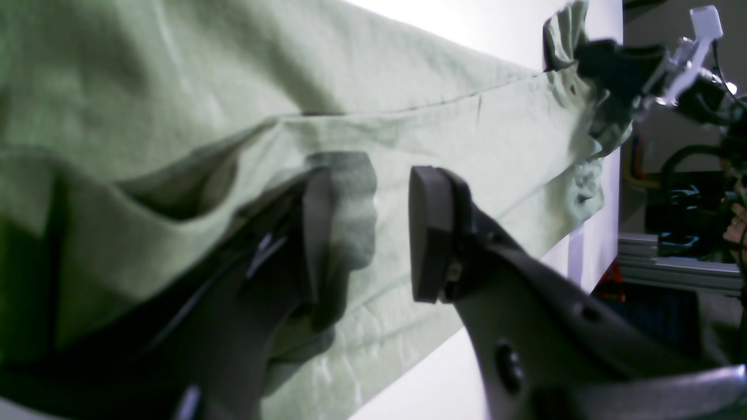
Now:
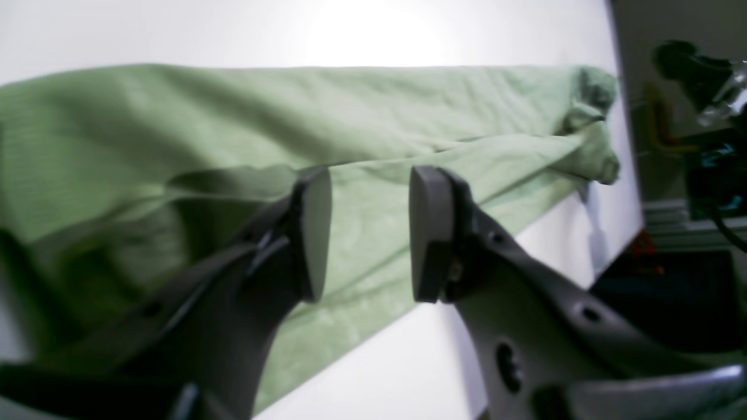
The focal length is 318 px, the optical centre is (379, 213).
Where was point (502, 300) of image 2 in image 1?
on the gripper
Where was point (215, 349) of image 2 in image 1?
on the gripper
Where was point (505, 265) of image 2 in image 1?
on the gripper
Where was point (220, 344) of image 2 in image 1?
on the gripper
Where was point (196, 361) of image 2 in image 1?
on the gripper
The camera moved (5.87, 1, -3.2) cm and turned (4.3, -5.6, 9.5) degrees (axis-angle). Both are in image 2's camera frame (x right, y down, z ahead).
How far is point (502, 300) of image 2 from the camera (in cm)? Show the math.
Same point in image 1: it moves with the camera, so can't triangulate
Depth ≈ 7.5 cm
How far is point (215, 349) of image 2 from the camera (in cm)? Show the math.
Same point in image 1: it moves with the camera, so can't triangulate
Depth ≈ 6.5 cm
